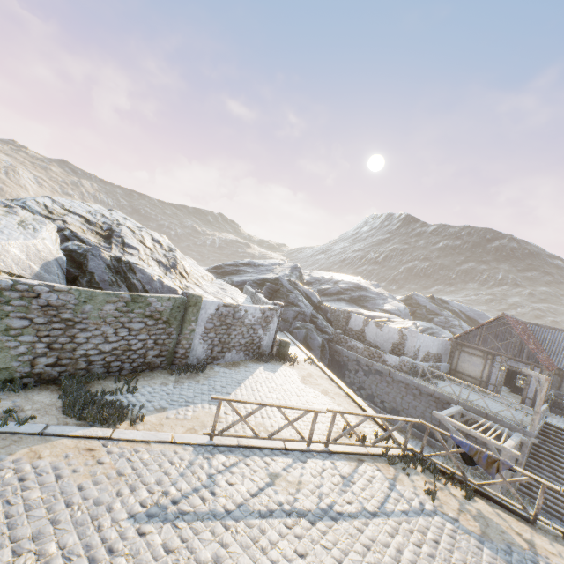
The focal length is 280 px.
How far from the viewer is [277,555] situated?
5008 mm

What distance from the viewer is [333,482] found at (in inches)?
285

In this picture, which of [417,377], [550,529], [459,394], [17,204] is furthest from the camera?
[417,377]

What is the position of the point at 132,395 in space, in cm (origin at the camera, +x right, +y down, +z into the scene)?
(-476, 361, 899)

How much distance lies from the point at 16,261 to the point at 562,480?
26294mm

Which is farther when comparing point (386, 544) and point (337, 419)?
point (337, 419)

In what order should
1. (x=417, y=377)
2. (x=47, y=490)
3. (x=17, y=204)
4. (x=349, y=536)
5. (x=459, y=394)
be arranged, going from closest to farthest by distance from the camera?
(x=47, y=490) → (x=349, y=536) → (x=17, y=204) → (x=459, y=394) → (x=417, y=377)

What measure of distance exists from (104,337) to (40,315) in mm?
1906

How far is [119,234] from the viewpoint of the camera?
1722cm

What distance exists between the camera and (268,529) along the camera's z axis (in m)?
5.48

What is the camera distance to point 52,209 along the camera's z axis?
15.7 m

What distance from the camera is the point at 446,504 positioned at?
7.46 metres

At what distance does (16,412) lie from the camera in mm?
6852

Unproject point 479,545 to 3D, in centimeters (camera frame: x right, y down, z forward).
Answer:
(445, 594, 635)

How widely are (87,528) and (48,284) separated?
248 inches

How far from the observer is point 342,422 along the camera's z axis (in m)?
10.6

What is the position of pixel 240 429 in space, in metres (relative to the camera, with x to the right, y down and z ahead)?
(-1.27, 4.47, 8.54)

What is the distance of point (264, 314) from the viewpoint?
15.4m

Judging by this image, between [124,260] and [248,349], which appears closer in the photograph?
[124,260]

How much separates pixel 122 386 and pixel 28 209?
36.1 feet

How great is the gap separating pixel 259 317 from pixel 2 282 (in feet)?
33.1

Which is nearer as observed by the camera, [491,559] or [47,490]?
[47,490]

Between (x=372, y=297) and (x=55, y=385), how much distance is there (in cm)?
3420
